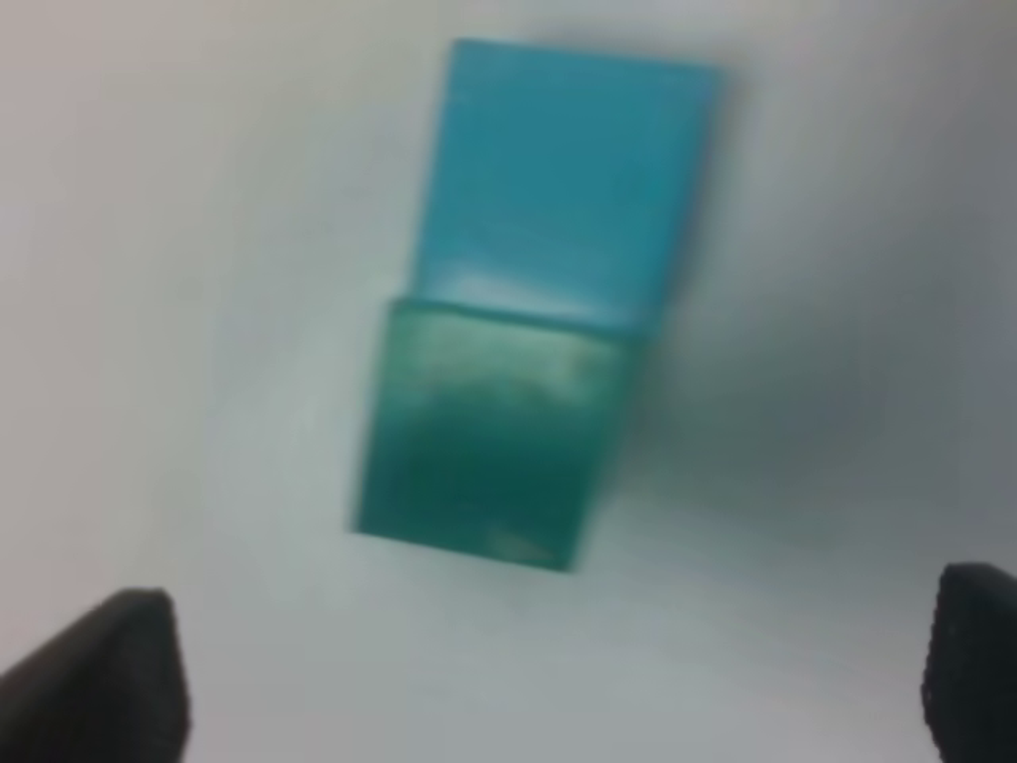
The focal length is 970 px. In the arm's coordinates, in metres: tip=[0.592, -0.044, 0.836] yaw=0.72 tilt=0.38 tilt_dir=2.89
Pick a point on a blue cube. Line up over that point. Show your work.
Blue cube: at (566, 169)
Going straight down, the gripper lands at: (569, 547)
Error right in the picture: about 0.000 m
Error up in the picture: about 0.060 m
Picture right, in the arm's axes = (cos(yaw), sin(yaw)) = (cos(0.72), sin(0.72)) = (0.752, 0.659)
Picture up, in the arm's axes = (-sin(yaw), cos(yaw)) = (-0.659, 0.752)
Move = error right * picture right + error up * picture up = 0.000 * (0.752, 0.659) + 0.060 * (-0.659, 0.752) = (-0.040, 0.045) m
Goal = tip + move = (0.592, -0.044) + (-0.040, 0.045) = (0.552, 0.001) m
Length of the move = sqrt((-0.040)^2 + 0.045^2) = 0.060 m
Lined up before moving (within 0.02 m)? 0.060 >= 0.02, so no
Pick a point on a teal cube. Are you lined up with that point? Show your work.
Teal cube: at (485, 437)
Going straight down, the gripper lands at: (569, 547)
Error right in the picture: about -0.013 m
Error up in the picture: about 0.018 m
Picture right, in the arm's axes = (cos(yaw), sin(yaw)) = (cos(0.72), sin(0.72)) = (0.752, 0.659)
Picture up, in the arm's axes = (-sin(yaw), cos(yaw)) = (-0.659, 0.752)
Move = error right * picture right + error up * picture up = -0.013 * (0.752, 0.659) + 0.018 * (-0.659, 0.752) = (-0.022, 0.005) m
Goal = tip + move = (0.592, -0.044) + (-0.022, 0.005) = (0.570, -0.039) m
Length of the move = sqrt((-0.022)^2 + 0.005^2) = 0.023 m
Lined up (within 0.02 m)? 0.023 >= 0.02, so no
